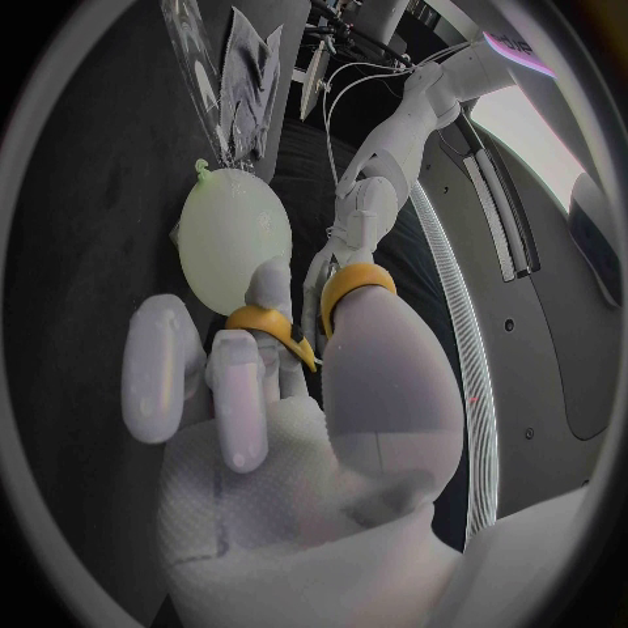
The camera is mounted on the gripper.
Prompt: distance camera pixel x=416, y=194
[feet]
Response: 6.2

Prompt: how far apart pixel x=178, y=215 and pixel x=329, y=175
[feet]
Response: 5.2

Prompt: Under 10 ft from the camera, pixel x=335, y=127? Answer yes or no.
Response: yes

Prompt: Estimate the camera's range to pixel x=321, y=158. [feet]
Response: 5.1

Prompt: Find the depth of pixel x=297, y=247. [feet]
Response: 3.2

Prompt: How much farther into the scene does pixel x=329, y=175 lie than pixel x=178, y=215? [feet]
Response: 4.1

